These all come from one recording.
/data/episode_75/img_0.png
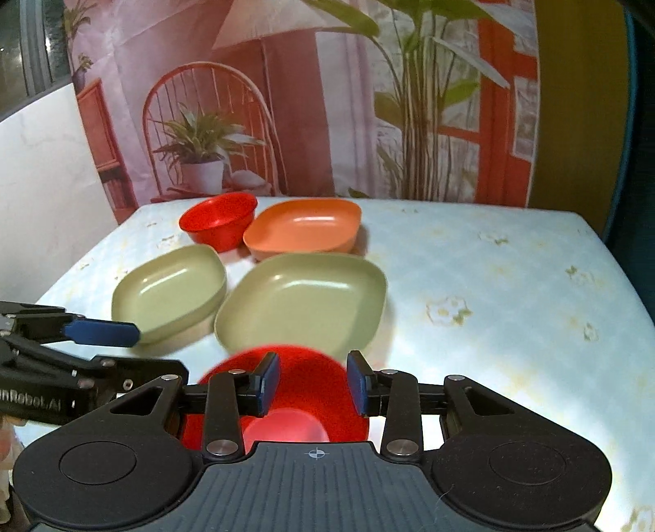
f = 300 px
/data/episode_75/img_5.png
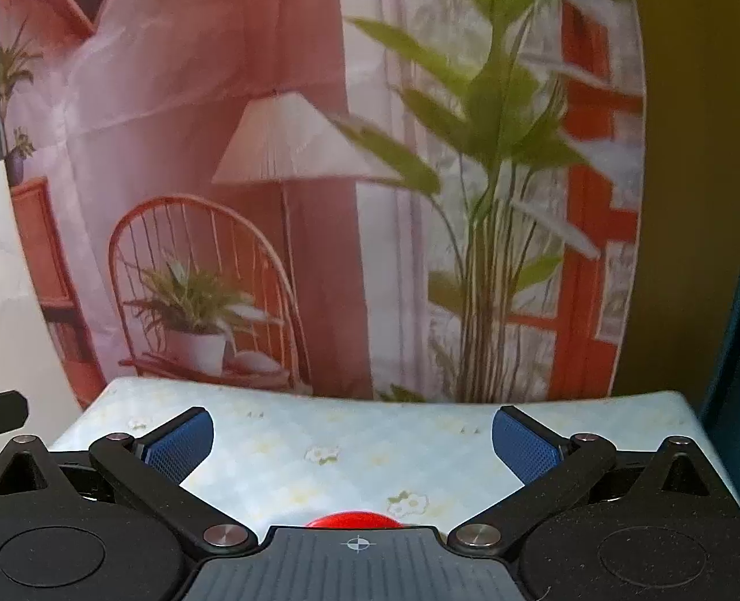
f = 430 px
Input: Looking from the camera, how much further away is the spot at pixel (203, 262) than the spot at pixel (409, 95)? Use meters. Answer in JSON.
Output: {"answer_m": 0.180}
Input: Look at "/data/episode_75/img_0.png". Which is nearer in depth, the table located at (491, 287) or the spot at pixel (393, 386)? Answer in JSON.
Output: {"answer": "spot at pixel (393, 386)"}
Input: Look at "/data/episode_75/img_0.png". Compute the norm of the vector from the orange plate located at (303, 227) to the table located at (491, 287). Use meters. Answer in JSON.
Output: {"answer_m": 0.272}
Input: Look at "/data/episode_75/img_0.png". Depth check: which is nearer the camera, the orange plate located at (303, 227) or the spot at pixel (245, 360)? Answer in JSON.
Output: {"answer": "spot at pixel (245, 360)"}
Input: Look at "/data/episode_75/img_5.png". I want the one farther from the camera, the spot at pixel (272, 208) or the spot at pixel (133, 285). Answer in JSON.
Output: {"answer": "spot at pixel (133, 285)"}
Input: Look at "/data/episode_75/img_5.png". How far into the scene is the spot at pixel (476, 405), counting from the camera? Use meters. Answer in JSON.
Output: {"answer_m": 0.615}
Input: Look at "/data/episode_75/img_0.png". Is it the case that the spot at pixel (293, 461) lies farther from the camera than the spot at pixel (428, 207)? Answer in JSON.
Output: {"answer": false}
